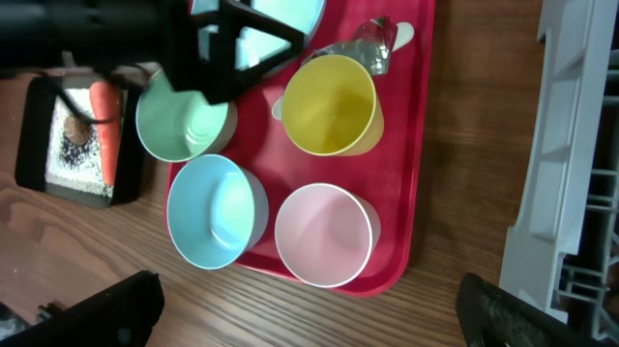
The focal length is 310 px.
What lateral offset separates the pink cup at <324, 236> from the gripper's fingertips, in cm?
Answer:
Right: 1.6 centimeters
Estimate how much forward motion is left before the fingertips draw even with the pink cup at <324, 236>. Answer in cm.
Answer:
17.5 centimeters
